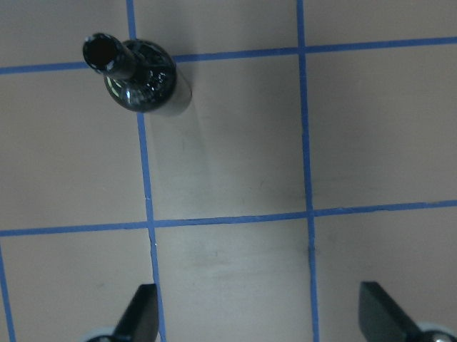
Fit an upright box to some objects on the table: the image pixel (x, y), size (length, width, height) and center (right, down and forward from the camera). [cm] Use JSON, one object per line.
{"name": "dark glass bottle", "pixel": [140, 75], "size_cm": [6.6, 5.7, 24.9], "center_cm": [-8.0, -9.4, 35.6]}

